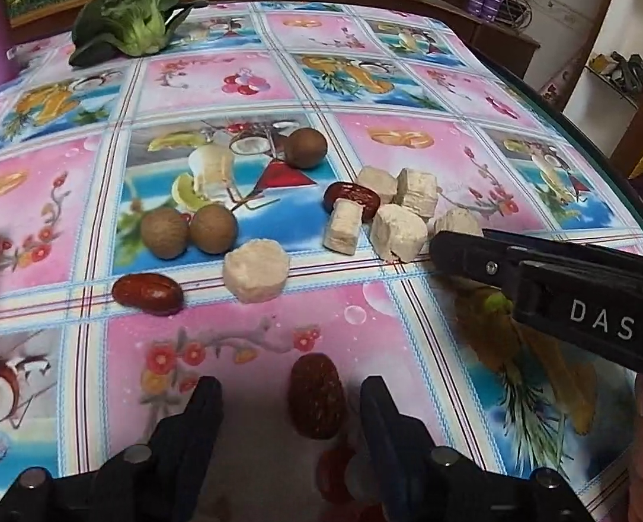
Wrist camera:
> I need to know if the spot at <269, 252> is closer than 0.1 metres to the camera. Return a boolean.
False
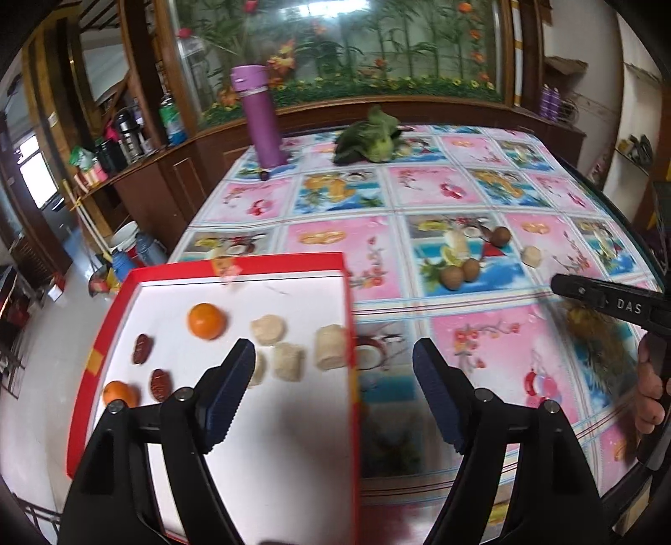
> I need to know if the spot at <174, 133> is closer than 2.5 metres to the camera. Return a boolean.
True
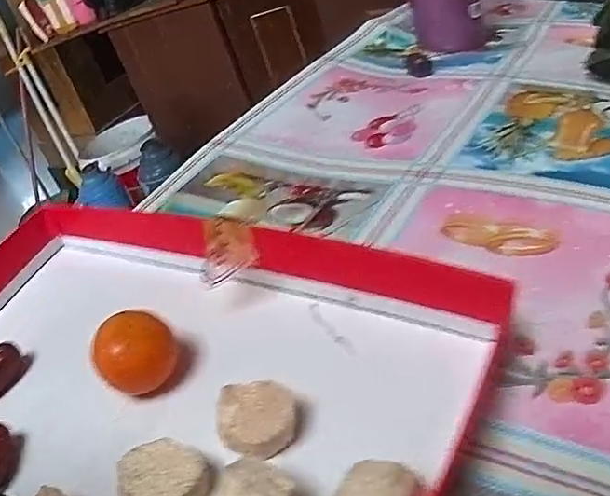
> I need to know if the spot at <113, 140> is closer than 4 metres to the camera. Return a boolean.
True
